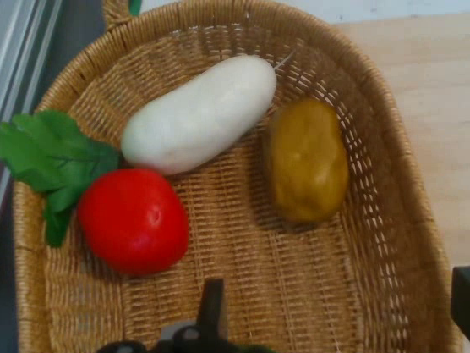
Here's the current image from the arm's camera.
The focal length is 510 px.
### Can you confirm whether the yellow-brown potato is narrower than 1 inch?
no

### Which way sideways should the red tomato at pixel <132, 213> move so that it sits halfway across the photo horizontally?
right

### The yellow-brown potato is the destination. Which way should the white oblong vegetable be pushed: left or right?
right

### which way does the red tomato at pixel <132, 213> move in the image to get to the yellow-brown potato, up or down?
up

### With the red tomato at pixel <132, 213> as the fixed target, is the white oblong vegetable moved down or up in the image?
down

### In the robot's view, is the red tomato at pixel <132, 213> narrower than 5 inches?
yes

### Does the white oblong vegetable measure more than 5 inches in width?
no

